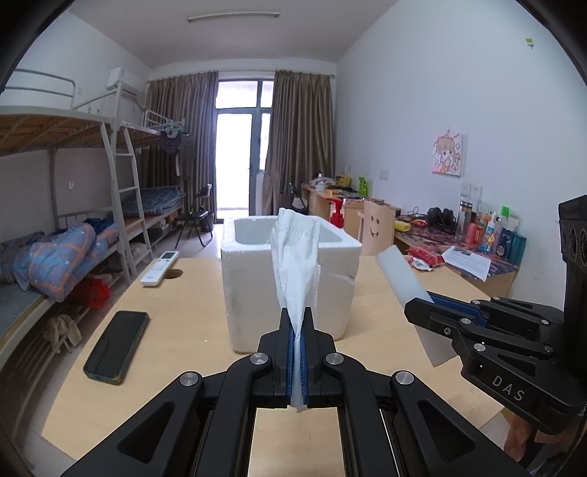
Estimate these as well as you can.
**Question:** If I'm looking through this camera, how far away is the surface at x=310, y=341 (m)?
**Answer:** About 0.089 m.

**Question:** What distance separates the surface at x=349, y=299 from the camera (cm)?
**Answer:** About 30.8 cm.

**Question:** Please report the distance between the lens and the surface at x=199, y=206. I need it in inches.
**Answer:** About 116.3 in.

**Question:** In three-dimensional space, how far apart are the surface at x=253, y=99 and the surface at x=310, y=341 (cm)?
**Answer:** About 408.1 cm.

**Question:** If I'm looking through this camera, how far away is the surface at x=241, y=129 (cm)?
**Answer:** About 327.5 cm.

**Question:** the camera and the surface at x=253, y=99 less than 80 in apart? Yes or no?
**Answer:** No.

